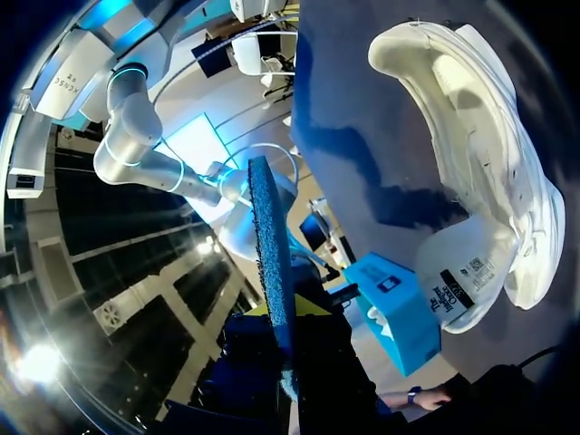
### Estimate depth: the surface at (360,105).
29.5 centimetres.

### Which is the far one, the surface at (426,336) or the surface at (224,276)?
The surface at (224,276).

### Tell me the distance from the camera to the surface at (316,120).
52.5 centimetres.

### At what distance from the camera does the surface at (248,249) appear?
34.5 centimetres.

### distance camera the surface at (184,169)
51.6 centimetres.

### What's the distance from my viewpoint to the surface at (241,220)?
33.7 centimetres.

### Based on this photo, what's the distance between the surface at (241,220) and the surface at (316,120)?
40.1 centimetres.

